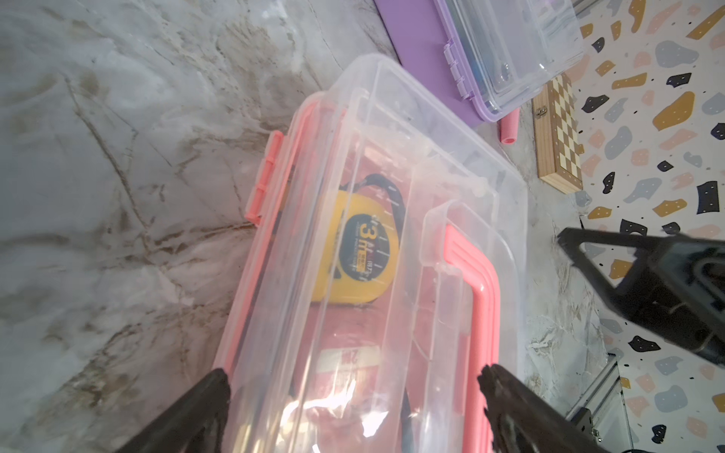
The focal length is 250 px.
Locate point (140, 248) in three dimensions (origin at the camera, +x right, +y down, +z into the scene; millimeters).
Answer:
(-133, 7, 156)

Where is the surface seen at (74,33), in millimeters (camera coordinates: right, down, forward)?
(-168, -113, 151)

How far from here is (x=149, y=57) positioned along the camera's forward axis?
17.0 cm

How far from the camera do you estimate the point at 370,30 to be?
0.28m

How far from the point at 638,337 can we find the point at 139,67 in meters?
0.86

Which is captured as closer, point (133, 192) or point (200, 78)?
point (133, 192)

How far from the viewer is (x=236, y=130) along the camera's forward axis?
19.4 cm

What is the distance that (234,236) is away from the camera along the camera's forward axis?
184mm

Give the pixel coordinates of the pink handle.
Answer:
(481, 313)

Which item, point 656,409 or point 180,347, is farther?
point 656,409

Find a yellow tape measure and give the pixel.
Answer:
(360, 251)

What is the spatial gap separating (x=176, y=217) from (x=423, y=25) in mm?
283

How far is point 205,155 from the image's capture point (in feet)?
0.59

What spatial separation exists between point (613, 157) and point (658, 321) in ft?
1.79

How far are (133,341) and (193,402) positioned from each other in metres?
0.11

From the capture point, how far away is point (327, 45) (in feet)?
0.82

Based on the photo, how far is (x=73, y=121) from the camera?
14.7 centimetres

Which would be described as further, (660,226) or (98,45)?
(660,226)

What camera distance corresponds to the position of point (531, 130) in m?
0.49
